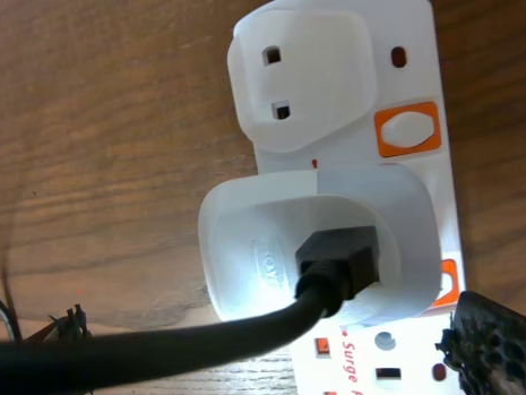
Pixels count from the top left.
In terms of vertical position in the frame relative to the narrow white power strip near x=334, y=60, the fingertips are further down.
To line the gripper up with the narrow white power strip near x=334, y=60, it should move 1.0 inches to the right and 2.5 inches up.
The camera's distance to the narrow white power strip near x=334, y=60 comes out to 4.7 inches.
